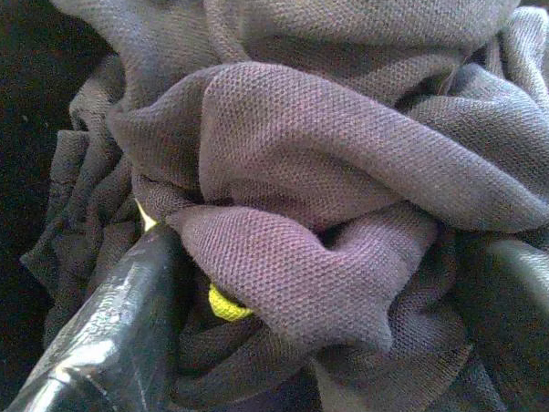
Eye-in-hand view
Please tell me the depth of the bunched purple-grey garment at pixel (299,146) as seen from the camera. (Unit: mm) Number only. 65
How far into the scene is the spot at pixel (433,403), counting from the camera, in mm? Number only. 95
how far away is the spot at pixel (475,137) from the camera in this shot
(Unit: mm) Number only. 71
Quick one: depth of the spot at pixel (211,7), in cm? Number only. 8.1
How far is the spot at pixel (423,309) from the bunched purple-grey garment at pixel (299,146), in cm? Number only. 4.8
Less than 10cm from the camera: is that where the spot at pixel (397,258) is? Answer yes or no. yes
